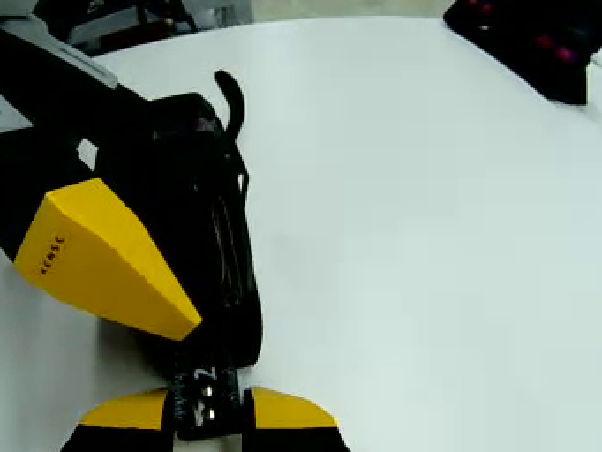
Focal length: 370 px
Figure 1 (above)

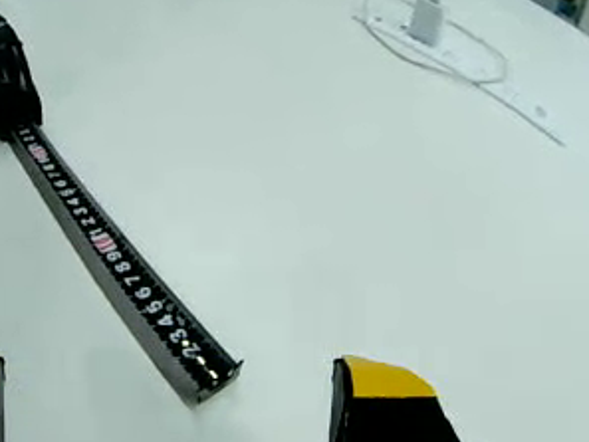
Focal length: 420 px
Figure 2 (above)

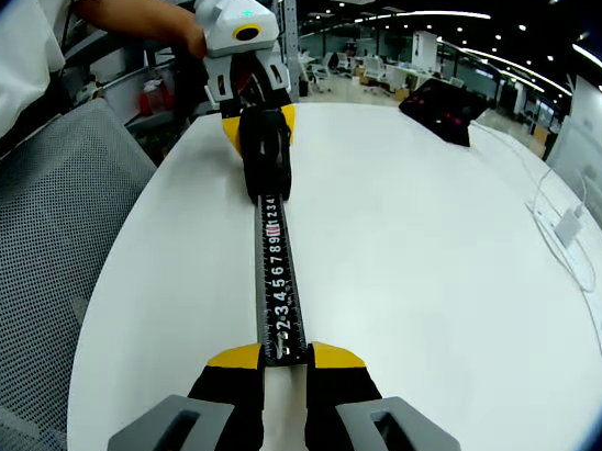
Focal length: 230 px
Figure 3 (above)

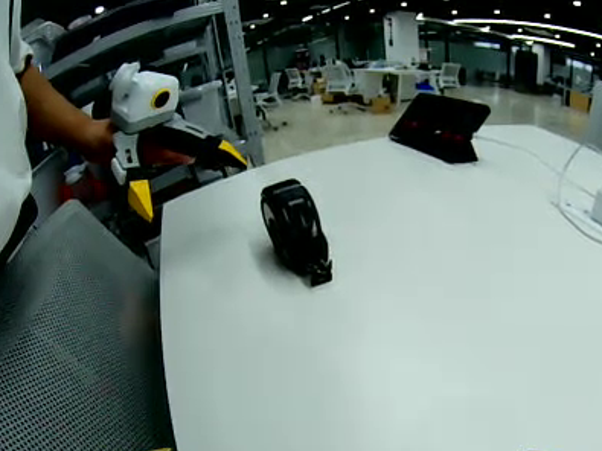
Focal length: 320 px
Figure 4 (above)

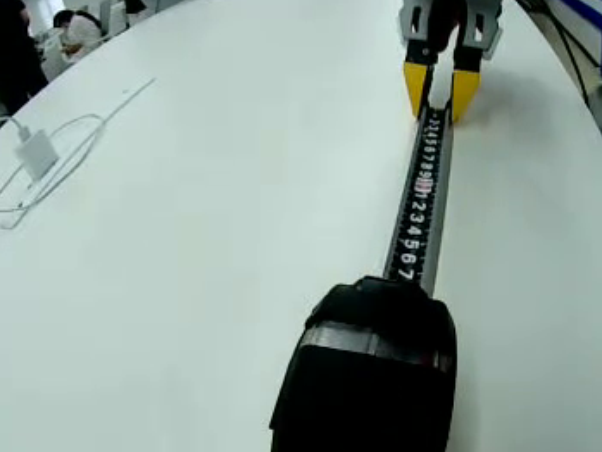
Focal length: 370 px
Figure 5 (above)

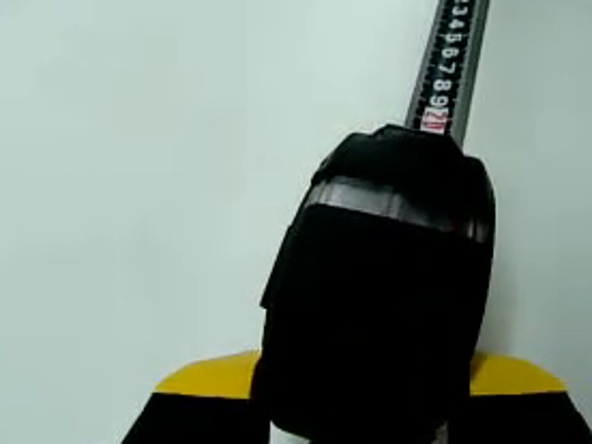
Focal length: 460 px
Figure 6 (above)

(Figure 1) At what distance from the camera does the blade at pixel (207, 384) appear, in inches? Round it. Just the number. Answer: 5
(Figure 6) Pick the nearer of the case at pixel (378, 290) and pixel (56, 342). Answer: case at pixel (378, 290)
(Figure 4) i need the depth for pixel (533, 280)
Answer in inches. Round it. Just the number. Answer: 10
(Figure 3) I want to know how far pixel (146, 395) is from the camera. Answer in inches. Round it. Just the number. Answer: 4
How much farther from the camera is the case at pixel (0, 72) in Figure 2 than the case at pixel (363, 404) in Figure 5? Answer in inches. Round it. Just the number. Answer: 6
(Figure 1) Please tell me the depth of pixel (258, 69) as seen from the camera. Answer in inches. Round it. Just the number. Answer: 13
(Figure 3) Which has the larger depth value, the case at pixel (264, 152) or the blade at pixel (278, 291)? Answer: case
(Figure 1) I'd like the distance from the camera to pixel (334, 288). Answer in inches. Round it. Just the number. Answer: 7
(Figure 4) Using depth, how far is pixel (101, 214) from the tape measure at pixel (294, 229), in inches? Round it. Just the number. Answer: 40
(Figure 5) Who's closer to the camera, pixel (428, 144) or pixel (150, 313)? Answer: pixel (150, 313)
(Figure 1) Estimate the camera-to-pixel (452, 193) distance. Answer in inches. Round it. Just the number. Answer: 8
